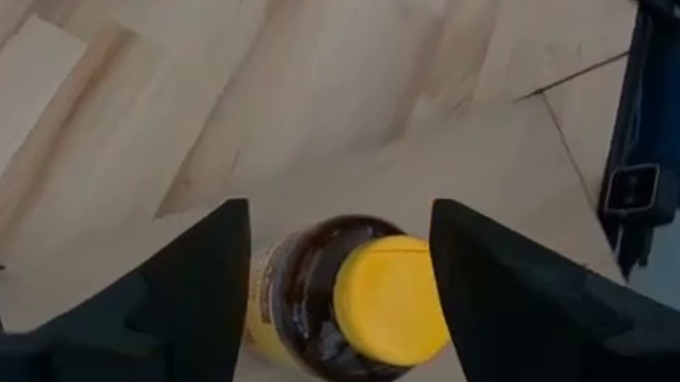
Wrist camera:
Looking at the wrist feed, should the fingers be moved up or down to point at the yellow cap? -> down
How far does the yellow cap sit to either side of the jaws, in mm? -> right by 24
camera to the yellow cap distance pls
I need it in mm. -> 206
